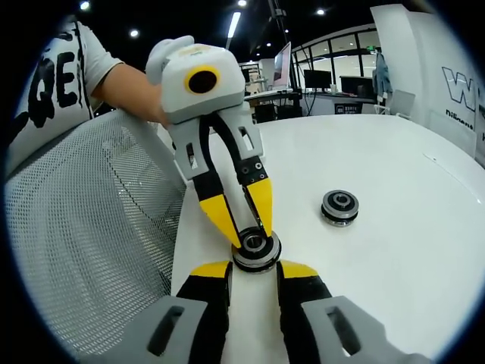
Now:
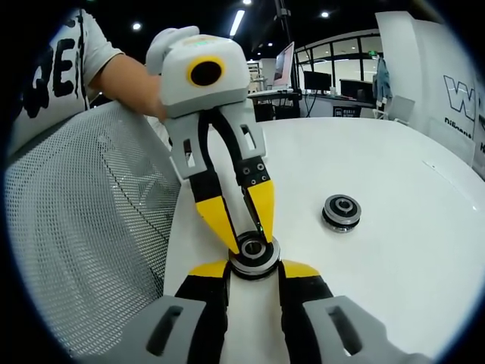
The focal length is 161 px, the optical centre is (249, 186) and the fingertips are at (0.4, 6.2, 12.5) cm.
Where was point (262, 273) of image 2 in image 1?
[263, 265]
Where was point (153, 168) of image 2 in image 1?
[158, 172]
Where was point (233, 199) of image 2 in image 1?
[235, 196]
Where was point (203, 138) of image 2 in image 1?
[204, 141]
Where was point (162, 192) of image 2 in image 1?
[168, 194]
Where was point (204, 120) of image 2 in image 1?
[205, 124]
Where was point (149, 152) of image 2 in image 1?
[154, 156]
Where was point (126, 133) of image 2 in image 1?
[131, 139]
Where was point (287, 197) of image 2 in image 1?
[287, 194]
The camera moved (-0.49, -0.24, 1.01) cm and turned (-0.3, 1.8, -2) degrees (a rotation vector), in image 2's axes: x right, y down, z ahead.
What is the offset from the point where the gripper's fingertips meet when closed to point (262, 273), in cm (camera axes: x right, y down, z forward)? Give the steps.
Same point in image 1: (263, 265)
Lens distortion: too large to triangulate
Depth ≈ 10.8 cm
Right of the camera ≈ 1.0 cm
Down from the camera ≈ 6.5 cm
From the fingertips = (right, down, depth) − fingertips = (1.0, 6.5, 10.8) − (0.4, 6.2, 12.5) = (0.6, 0.3, -1.7) cm
Is that point where the fingertips would close? yes
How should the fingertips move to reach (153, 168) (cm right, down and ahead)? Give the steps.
Same point in image 1: (158, 172)
Lens distortion: too large to triangulate
Depth ≈ 22.3 cm
Right of the camera ≈ -15.4 cm
Down from the camera ≈ -2.8 cm
From the fingertips = (right, down, depth) − fingertips = (-15.4, -2.8, 22.3) − (0.4, 6.2, 12.5) = (-15.8, -9.0, 9.8) cm
Is that point where the fingertips would close? no
